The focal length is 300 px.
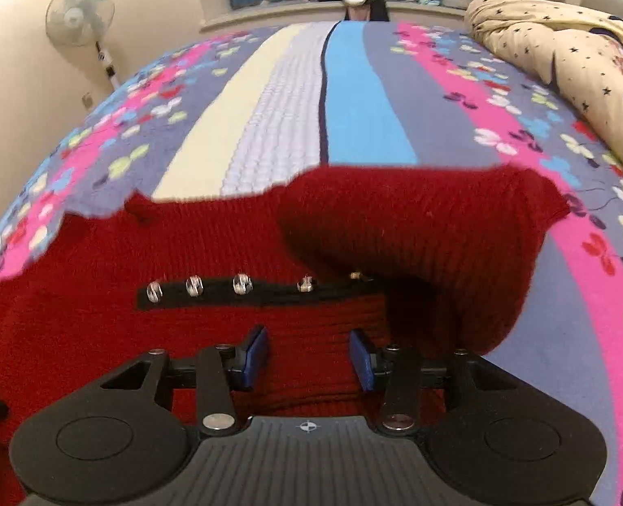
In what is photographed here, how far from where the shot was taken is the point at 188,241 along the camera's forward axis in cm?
23.8

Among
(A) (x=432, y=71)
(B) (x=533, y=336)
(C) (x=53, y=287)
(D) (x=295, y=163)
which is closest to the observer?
(B) (x=533, y=336)

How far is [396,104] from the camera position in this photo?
40.9 cm

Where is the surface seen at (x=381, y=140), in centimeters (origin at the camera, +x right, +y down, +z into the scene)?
(8.3, -13.4, 34.1)

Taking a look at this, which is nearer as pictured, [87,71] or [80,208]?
[80,208]

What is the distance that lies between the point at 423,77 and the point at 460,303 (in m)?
0.550

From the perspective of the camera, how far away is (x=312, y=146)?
1.118ft

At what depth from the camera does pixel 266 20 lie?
53.18 inches

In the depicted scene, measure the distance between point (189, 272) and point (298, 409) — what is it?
13.5cm

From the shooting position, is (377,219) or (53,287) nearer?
(377,219)

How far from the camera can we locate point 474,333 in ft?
0.398

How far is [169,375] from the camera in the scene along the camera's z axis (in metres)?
0.079

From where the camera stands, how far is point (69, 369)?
0.146m

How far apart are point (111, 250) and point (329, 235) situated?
215 millimetres

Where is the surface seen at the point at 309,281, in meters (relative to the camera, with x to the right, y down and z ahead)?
(-0.001, 0.017, 0.183)

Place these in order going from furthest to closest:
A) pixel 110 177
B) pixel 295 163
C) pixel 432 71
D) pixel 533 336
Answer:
1. pixel 432 71
2. pixel 110 177
3. pixel 295 163
4. pixel 533 336

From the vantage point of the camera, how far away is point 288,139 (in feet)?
1.171

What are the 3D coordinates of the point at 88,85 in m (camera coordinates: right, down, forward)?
(-1.404, -1.075, 1.318)

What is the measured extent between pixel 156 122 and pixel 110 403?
546 millimetres

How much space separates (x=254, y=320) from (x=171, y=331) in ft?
0.204

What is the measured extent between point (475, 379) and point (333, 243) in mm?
113

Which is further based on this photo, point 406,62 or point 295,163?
point 406,62

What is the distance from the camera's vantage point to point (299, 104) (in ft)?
1.391
